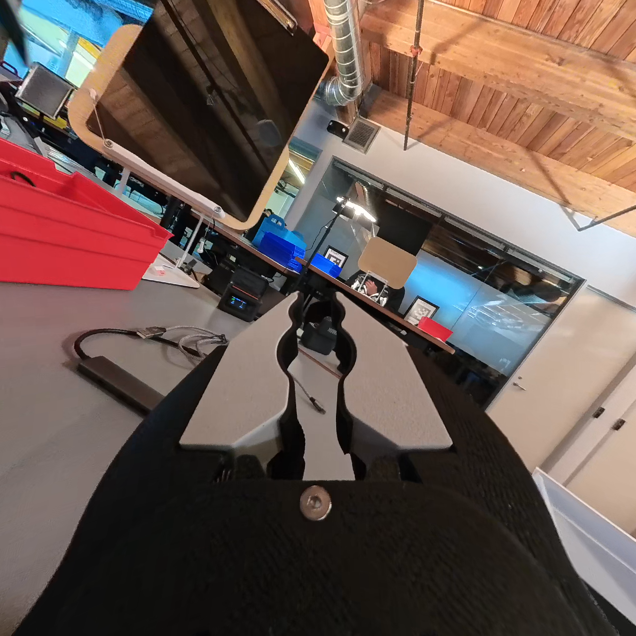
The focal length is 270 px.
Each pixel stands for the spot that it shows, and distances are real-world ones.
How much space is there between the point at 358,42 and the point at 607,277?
379.7 centimetres

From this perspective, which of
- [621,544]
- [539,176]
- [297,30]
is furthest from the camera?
[539,176]

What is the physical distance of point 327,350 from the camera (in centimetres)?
63.5

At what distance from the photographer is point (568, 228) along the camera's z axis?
3.299 meters

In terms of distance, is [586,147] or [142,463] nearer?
[142,463]

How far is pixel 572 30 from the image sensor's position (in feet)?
6.785

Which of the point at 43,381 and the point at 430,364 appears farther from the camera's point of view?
the point at 43,381

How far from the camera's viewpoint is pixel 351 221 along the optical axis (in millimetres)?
3937

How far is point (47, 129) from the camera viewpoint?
2.422 metres

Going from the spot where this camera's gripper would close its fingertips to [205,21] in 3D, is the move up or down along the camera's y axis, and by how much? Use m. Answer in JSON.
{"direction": "up", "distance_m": 0.546}

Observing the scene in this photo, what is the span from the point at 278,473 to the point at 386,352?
7.31 inches

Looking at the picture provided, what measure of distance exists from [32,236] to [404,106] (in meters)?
4.622

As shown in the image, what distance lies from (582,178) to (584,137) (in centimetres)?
56.0

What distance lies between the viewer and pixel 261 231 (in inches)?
91.33

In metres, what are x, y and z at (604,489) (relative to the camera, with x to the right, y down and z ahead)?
(3.563, 2.137, 3.320)

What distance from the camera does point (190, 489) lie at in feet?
0.183

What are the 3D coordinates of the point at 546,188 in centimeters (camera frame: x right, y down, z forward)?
(279.4, -157.6, 326.0)

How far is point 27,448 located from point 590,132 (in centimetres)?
435.7

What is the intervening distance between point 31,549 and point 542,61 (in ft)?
11.954

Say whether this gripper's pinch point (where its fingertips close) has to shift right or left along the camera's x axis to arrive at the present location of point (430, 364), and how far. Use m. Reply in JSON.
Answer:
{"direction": "right", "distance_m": 0.037}

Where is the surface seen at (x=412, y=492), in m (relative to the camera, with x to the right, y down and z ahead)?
(0.018, 0.034, 0.052)

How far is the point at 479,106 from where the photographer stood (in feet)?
10.272

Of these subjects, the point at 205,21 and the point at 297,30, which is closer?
the point at 205,21

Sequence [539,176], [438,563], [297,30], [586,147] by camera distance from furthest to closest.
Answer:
[539,176] → [586,147] → [297,30] → [438,563]

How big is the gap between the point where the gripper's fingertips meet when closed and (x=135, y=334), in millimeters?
252

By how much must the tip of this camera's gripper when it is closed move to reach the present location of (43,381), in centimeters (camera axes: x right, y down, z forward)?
(-19.6, 5.9, 3.8)

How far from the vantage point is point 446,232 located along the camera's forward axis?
146.08 inches
